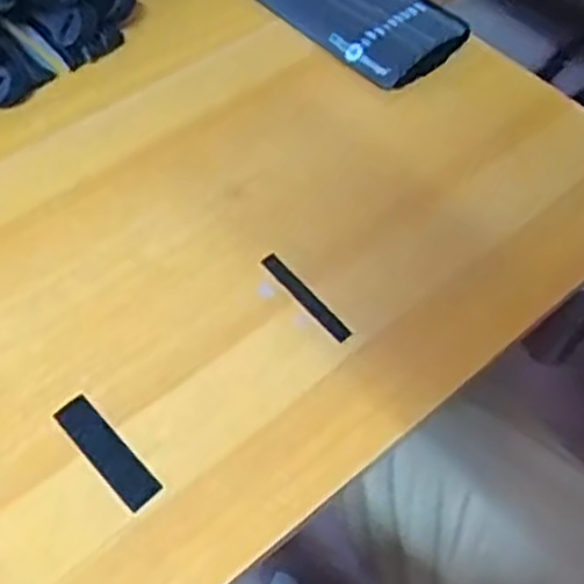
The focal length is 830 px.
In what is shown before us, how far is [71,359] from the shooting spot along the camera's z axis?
453 mm

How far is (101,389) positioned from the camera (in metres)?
0.444

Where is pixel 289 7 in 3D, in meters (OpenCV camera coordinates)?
(-0.002, -0.217, 0.624)

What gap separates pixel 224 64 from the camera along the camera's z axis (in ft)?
1.959

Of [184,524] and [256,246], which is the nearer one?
[184,524]

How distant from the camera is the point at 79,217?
49.9 cm

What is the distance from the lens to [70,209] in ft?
1.646

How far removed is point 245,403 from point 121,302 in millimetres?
94

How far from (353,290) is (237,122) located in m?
0.150

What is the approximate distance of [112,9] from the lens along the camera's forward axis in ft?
1.871

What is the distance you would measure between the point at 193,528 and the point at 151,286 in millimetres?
142

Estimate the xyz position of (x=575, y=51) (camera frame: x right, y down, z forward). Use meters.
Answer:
(0.487, -0.415, 1.444)

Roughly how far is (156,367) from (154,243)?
0.082 metres

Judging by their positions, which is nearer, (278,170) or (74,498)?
(74,498)

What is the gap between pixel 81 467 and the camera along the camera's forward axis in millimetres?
420

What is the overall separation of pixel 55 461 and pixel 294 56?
1.131 ft

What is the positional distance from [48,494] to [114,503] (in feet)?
0.110

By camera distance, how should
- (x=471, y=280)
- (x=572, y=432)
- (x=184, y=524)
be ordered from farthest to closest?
(x=572, y=432), (x=471, y=280), (x=184, y=524)

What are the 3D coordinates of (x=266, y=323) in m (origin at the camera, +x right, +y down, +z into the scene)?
(-0.015, 0.018, 0.473)

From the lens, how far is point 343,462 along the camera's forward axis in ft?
1.415

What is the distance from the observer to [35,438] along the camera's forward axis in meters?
0.426

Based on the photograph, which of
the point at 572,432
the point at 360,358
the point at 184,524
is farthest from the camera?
the point at 572,432

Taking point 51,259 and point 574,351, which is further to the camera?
point 574,351
